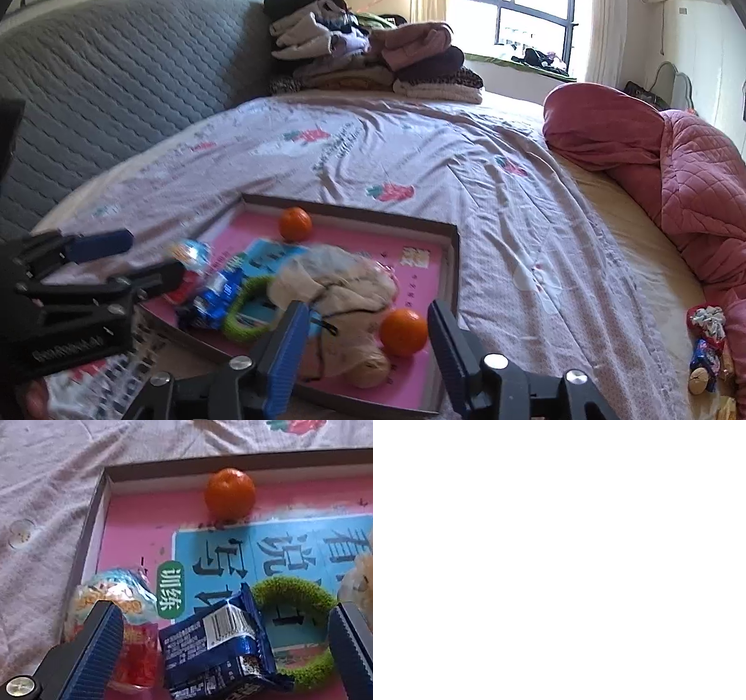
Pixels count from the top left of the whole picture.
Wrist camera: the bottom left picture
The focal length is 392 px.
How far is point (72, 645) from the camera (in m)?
0.090
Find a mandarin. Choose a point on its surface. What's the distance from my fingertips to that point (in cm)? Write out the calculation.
Where the fingertips would meet: at (228, 608), depth ≈ 13.1 cm
Mandarin: at (230, 492), depth ≈ 30.3 cm
Ahead = object depth - fingertip depth = 30.3 - 13.1 = 17.2 cm
Right of the fingertips ≈ 0.1 cm
Down from the fingertips ≈ -4.6 cm
Distance = √(ahead² + right² + down²) = √(17.2² + 0.1² + (-4.6)²) = 17.8 cm
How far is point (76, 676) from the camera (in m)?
0.078
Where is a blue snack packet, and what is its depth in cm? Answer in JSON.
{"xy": [217, 652], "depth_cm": 18.6}
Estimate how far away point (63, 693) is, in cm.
7.2
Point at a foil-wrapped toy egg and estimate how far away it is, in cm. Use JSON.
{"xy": [142, 649], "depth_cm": 19.6}
